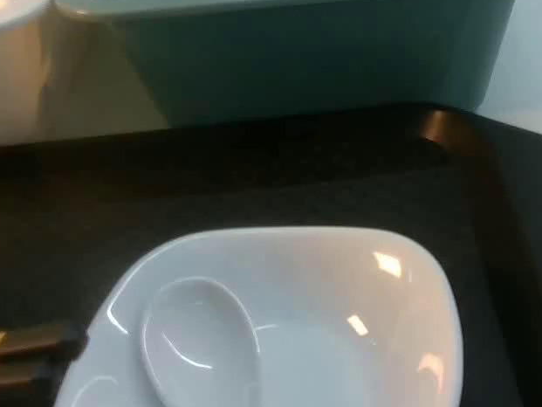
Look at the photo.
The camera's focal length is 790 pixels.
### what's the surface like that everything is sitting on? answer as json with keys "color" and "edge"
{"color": "black", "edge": "raised rim"}

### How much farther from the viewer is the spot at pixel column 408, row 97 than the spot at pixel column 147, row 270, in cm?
11.1 cm

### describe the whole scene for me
a shiny white dish with rounded corners sits on a dark tray-like surface, with a white spoon lying in it. behind it there's a muted green container and part of something white at the top left. dark gripper fingers poke in from the lower left.

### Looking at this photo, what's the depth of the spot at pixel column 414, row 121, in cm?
38.8 cm

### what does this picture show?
a glossy white dish with a white spoon in it on a black surface, with a green container behind and part of a gripper at the left edge.

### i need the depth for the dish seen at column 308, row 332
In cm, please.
29.0 cm

